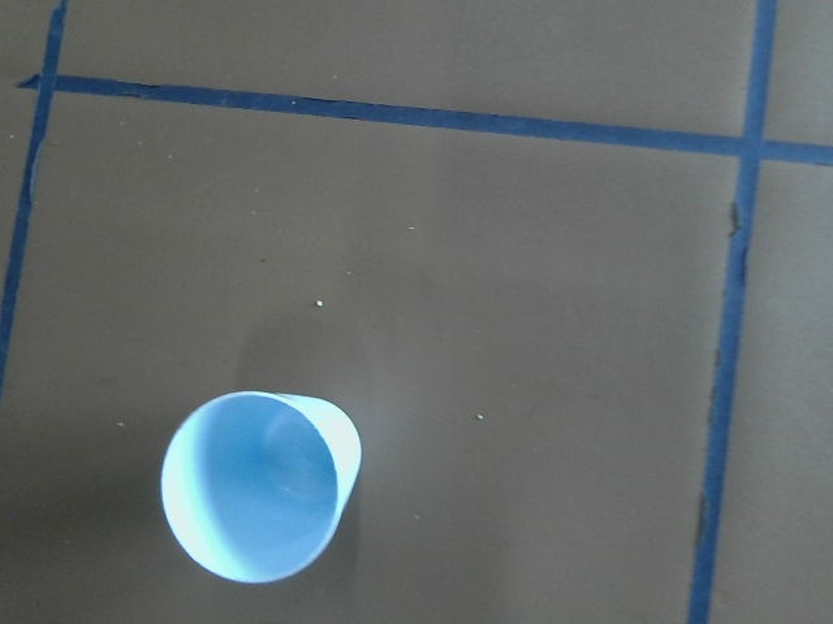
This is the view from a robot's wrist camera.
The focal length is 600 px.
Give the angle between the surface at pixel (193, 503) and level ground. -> 83 degrees
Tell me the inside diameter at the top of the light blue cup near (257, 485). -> 7.1 cm
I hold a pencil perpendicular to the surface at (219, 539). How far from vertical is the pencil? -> 84 degrees
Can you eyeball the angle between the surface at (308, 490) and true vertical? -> 85 degrees
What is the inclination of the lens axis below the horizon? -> 82 degrees
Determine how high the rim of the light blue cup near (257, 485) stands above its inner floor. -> 8.1 cm
